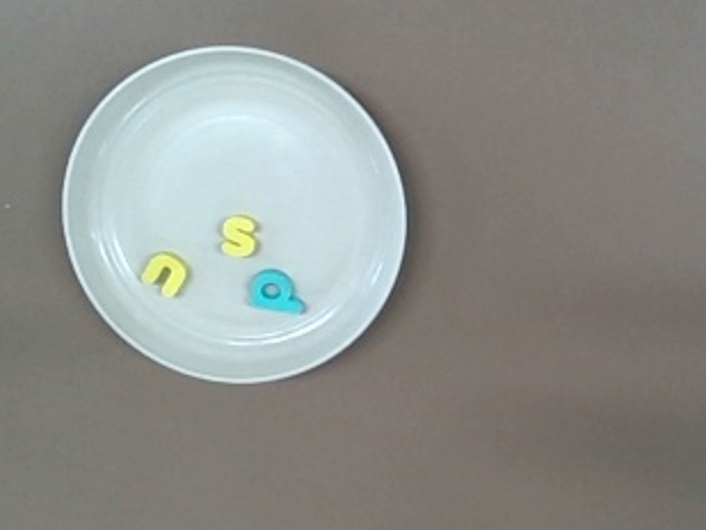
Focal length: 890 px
So how far away from us is the point at (199, 126) in this picture?
Answer:
0.528 metres
Find the distance between the point at (172, 186) and the camera.
Answer:
0.538 metres
How far into the scene is the point at (695, 403), counting from the camera?
Answer:
0.551 metres
What's the depth to the point at (142, 414)?
Answer:
0.580 metres
Camera-to-point at (172, 423) range?
Answer:
0.579 metres
Estimate depth: the point at (254, 421).
Answer:
0.575 metres
